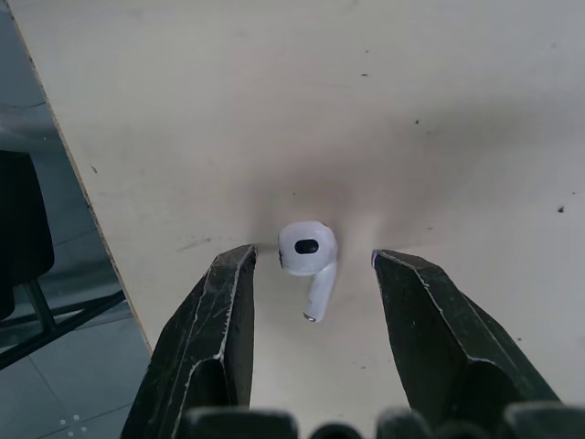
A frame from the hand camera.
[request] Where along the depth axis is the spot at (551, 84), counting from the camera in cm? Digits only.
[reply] 9.3
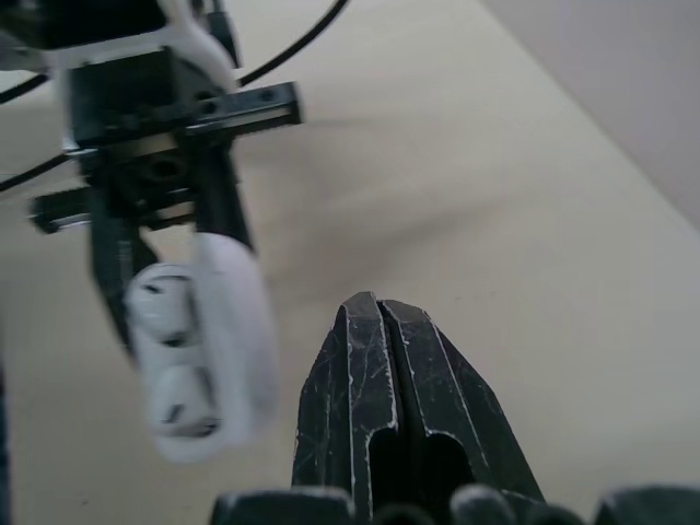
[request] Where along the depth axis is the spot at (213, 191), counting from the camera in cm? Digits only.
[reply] 13.3
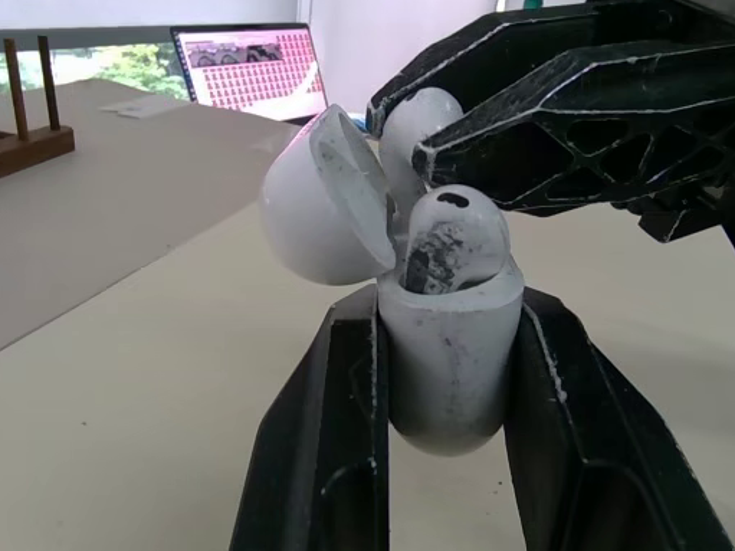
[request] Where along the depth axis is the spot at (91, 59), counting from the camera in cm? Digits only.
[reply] 87.2
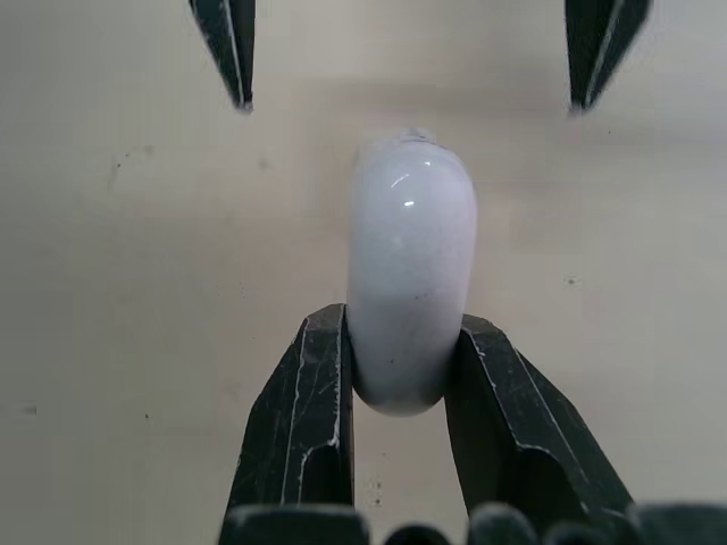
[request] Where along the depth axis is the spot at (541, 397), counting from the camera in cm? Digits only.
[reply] 6.5
